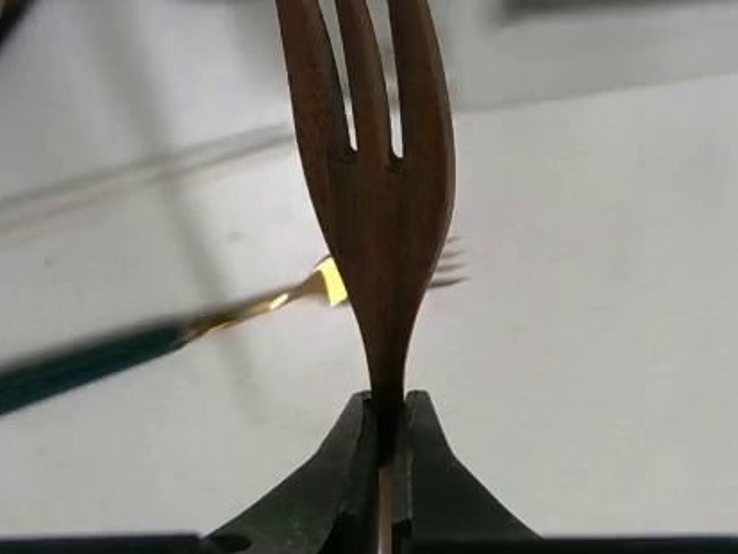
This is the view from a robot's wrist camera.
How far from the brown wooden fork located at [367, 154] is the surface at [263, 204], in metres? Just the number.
0.158
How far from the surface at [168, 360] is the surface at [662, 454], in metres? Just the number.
0.263
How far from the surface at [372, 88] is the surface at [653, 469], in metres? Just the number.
0.327
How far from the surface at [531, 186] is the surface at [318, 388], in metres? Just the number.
0.126
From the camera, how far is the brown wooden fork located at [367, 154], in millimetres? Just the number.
120
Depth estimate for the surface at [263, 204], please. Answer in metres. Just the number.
0.273
